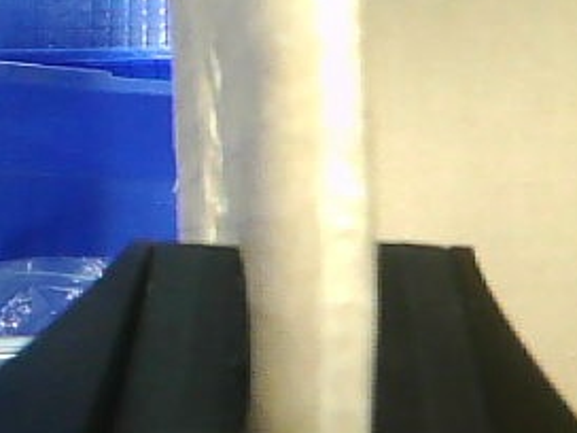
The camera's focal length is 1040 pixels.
Give me the range from the camera to the point at (315, 168). Use mm.
Approximately 98 mm.

How far does the point at (382, 52) sit from the point at (444, 134), in mm?
Approximately 32 mm.

How much distance separates the camera from the point at (444, 134), in mm?
Approximately 325 mm.

For my depth test, please say which of the point at (382, 52) and the point at (77, 268) is the farther object.
The point at (77, 268).

Which of these two is further from the camera: the point at (431, 380), the point at (571, 217)?
The point at (571, 217).

I want to know how far the point at (105, 431) is from the camera. Use mm.
Approximately 83 mm.

